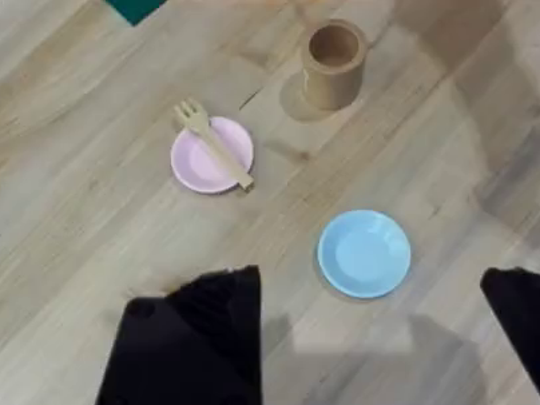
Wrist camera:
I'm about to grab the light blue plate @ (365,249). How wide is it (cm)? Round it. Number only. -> 8
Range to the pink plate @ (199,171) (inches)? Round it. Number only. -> 18
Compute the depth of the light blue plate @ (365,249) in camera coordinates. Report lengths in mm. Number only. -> 429
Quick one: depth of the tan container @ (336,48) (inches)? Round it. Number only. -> 18
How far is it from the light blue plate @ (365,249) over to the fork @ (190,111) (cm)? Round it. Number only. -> 21
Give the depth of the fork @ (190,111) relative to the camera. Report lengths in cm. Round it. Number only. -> 47
